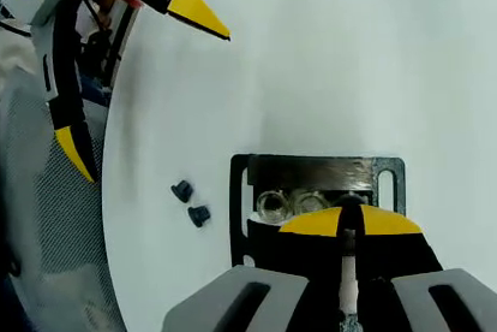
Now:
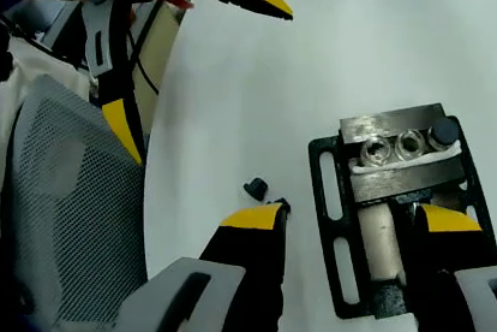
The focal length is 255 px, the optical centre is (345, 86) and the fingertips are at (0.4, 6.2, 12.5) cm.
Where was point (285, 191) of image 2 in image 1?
[208, 197]
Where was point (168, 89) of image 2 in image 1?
[128, 65]
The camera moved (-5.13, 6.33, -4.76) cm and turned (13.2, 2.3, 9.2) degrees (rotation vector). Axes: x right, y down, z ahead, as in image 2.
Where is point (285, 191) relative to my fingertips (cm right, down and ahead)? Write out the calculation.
Same point in image 1: (208, 197)
Lens distortion: too large to triangulate
Depth by eye ~ 19.3 cm
Right of the camera ~ -5.0 cm
Down from the camera ~ 8.6 cm
Offset = (right, down, depth) - fingertips = (-5.0, 8.6, 19.3) - (0.4, 6.2, 12.5) = (-5.4, 2.4, 6.8) cm
Would closing now pinch that exact spot? no
